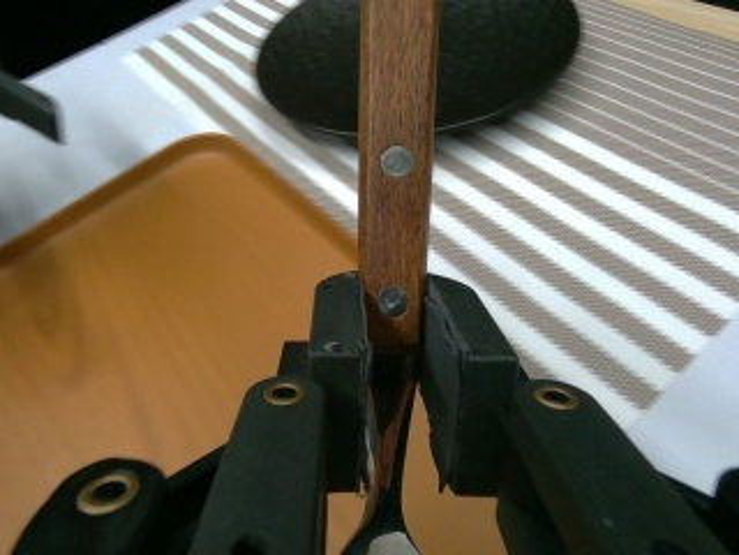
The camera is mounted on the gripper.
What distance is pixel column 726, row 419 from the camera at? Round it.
That's 0.19 m.

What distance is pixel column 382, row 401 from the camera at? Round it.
That's 0.09 m.

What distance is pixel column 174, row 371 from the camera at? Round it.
That's 0.23 m.

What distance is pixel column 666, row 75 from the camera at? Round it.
That's 0.31 m.

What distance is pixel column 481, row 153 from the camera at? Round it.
That's 0.29 m.

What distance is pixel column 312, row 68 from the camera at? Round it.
That's 0.34 m.

